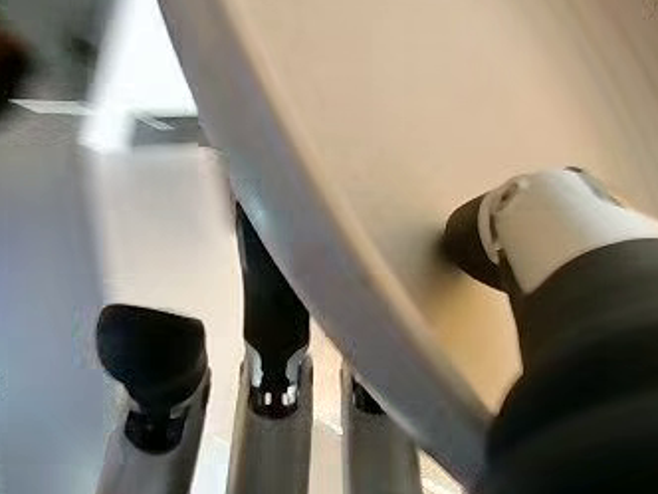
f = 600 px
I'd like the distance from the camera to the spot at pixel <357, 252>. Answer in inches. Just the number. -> 2.9
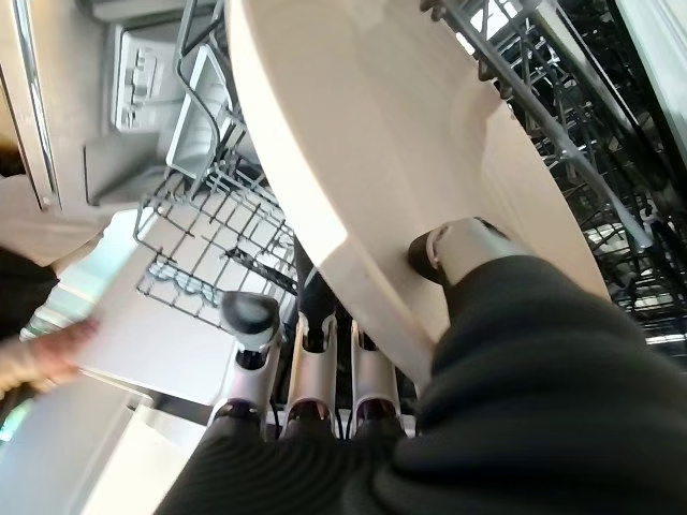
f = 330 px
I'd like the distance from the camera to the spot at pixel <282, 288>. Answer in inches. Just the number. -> 18.2
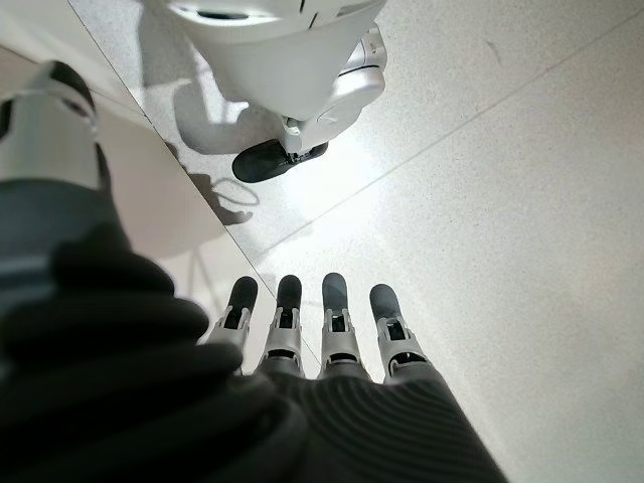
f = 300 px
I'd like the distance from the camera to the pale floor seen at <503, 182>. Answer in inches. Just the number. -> 22.5
